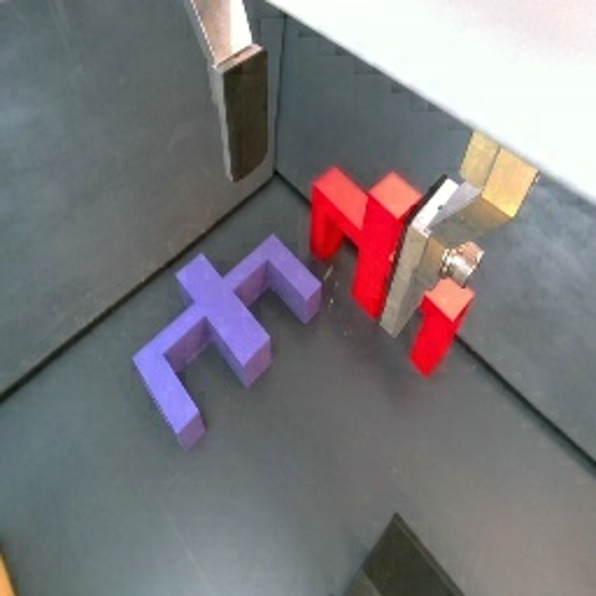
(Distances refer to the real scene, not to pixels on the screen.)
<question>How far would I have to move to get from the spot at pixel (382, 352) to the spot at pixel (133, 273) in a straight line?</question>
<answer>around 24.6 cm</answer>
<question>From the camera's point of view, which is nearer: the spot at pixel (273, 334) or the spot at pixel (282, 541)?</question>
<answer>the spot at pixel (282, 541)</answer>
<question>Quick one: depth of the spot at pixel (469, 427)?</question>
<answer>around 30.4 cm</answer>
<question>So which is further, the spot at pixel (133, 273) or the spot at pixel (359, 24)?</question>
<answer>the spot at pixel (133, 273)</answer>
<question>How far off is the spot at pixel (382, 352) from whoever took this picture?</question>
<answer>around 33.6 cm</answer>
<question>Camera distance of the spot at pixel (26, 24)?</question>
<answer>around 30.5 cm</answer>
